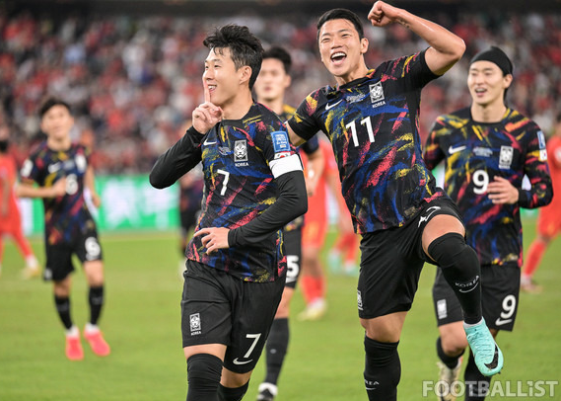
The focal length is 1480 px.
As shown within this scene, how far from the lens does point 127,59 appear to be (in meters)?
58.0

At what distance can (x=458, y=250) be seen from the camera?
8912 millimetres

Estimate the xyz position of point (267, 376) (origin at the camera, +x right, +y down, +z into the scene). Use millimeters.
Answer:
(-110, 1504, 12661)

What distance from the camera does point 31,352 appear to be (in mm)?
17236

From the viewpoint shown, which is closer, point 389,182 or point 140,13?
point 389,182

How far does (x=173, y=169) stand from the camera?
927cm

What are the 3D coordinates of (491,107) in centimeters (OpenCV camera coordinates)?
(169, -75, 1185)

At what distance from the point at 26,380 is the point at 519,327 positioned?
22.5 feet

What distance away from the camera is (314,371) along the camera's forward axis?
15168mm

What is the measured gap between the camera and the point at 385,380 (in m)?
10.0

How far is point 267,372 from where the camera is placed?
12739mm

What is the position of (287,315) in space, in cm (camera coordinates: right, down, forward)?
(6, 104, 1347)

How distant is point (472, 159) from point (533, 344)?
5.59 meters

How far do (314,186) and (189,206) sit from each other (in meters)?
16.4

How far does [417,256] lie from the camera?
959cm

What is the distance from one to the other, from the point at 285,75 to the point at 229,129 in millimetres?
5593

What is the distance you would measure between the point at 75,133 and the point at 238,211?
42.8 metres

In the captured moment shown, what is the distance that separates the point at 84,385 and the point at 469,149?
4.83 metres

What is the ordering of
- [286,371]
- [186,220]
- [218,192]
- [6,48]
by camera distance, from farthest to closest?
[6,48], [186,220], [286,371], [218,192]

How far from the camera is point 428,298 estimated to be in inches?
924

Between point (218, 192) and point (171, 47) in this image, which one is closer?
point (218, 192)

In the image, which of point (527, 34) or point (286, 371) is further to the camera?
point (527, 34)

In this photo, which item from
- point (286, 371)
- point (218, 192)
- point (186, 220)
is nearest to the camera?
point (218, 192)
